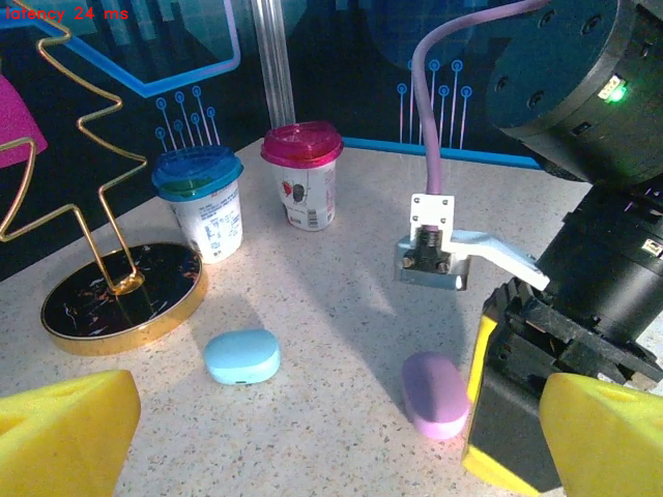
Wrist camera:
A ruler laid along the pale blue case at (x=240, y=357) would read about 5.8 cm.
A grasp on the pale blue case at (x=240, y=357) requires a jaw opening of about 4.1 cm.
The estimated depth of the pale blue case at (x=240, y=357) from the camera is 30.5 cm.
